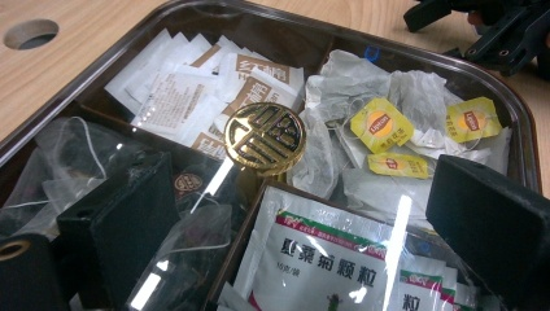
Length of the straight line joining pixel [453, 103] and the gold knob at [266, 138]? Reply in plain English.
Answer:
Straight-line distance, pixel [453, 103] to the gold knob at [266, 138]: 0.146m.
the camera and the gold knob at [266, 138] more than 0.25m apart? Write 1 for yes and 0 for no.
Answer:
0
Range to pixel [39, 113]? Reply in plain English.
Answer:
From the viewpoint of this photo, pixel [39, 113] is 0.150m away.
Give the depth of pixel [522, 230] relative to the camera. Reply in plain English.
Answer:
Pixel [522, 230] has a depth from the camera of 0.064m.
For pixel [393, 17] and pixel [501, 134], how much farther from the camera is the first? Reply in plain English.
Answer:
From the viewpoint, pixel [393, 17] is farther than pixel [501, 134] by approximately 0.146m.
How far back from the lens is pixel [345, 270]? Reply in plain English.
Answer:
Seen from the camera, pixel [345, 270] lies at a depth of 0.122m.
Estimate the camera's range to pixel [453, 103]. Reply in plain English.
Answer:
The camera is separated from pixel [453, 103] by 0.186m.
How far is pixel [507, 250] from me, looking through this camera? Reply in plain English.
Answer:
Looking through the camera, pixel [507, 250] is about 0.067m away.
